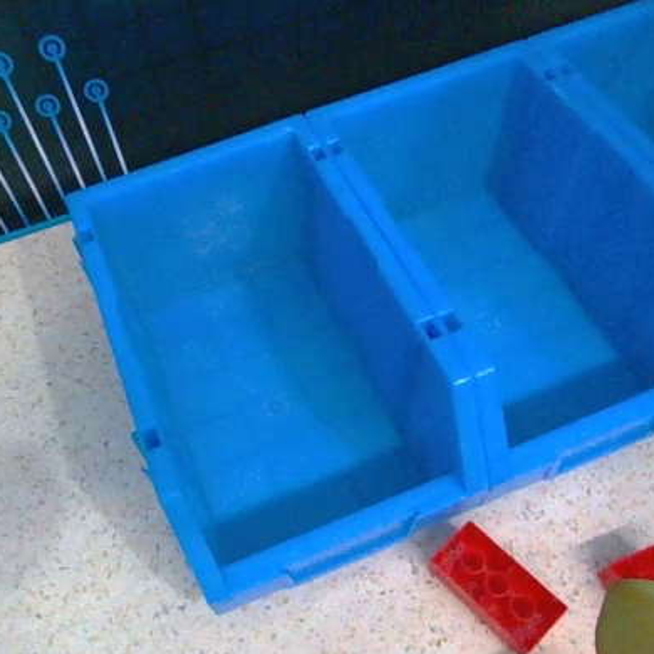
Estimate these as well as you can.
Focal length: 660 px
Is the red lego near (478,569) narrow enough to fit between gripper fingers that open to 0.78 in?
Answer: nope
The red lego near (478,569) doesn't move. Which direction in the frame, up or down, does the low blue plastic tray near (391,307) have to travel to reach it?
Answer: down
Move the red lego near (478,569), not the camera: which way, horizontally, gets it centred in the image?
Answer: left
